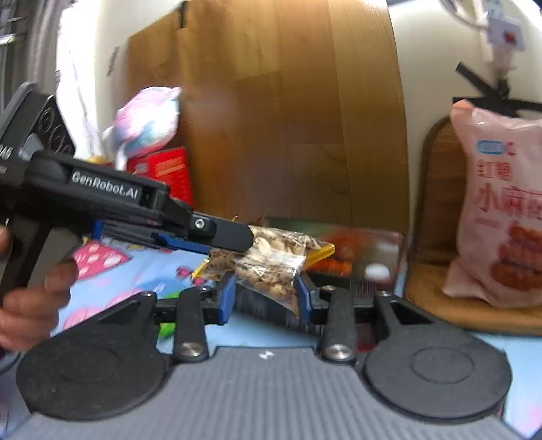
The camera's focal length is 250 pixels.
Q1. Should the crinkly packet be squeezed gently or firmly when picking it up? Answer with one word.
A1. Gently

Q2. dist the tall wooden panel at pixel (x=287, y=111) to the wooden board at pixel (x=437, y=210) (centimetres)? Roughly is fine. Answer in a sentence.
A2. The real-world distance between the tall wooden panel at pixel (x=287, y=111) and the wooden board at pixel (x=437, y=210) is approximately 26cm.

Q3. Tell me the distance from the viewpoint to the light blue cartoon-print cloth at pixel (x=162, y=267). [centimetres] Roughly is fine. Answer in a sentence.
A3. From the lens, the light blue cartoon-print cloth at pixel (x=162, y=267) is about 41cm away.

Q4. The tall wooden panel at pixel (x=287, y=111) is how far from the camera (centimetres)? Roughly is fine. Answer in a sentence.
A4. Relative to the camera, the tall wooden panel at pixel (x=287, y=111) sits at a depth of 35cm.

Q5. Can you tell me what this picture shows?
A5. A shiny, crinkly packet is in front of a dark box on a blue patterned surface, with a hand and black equipment at the left, black jaws at the bottom and brown wooden panels behind.

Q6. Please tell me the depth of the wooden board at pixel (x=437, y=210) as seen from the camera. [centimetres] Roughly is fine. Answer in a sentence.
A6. Along the camera's viewing axis, the wooden board at pixel (x=437, y=210) is 29cm out.

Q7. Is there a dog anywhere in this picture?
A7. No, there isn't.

